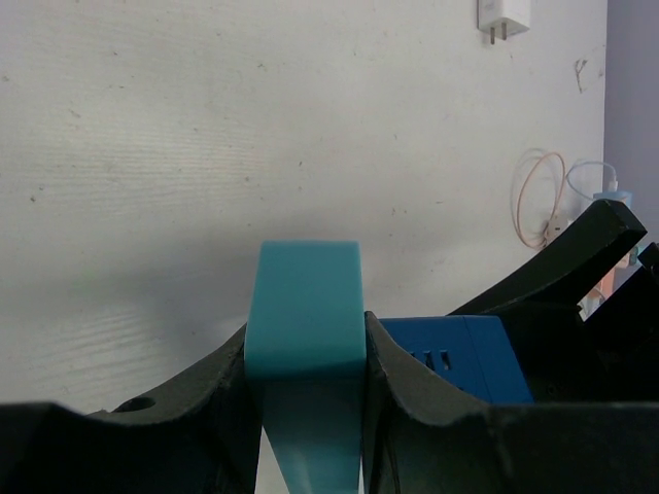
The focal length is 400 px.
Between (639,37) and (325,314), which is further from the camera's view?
(639,37)

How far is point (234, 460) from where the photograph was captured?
0.088 meters

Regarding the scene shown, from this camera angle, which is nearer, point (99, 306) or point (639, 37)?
point (99, 306)

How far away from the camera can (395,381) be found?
8.3cm

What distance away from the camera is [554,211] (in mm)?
529

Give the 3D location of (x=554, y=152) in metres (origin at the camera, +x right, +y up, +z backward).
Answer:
(0.284, 0.127, -0.518)

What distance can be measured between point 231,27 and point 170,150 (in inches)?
3.60

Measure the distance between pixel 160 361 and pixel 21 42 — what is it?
0.183 meters

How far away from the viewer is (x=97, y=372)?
0.224 meters

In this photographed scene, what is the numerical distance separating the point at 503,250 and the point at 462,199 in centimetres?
9.6

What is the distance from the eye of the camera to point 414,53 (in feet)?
1.169

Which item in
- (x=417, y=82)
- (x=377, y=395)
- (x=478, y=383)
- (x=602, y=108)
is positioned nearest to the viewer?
(x=377, y=395)

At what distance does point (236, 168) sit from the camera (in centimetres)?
26.5

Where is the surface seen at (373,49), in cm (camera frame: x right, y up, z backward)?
(3.0, 16.5, -32.8)

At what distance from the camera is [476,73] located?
41.2 cm

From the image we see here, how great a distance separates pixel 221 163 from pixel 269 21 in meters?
0.105

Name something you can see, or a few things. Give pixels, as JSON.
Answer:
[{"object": "plug", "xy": [504, 12]}]

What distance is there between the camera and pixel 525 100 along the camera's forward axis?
18.58 inches
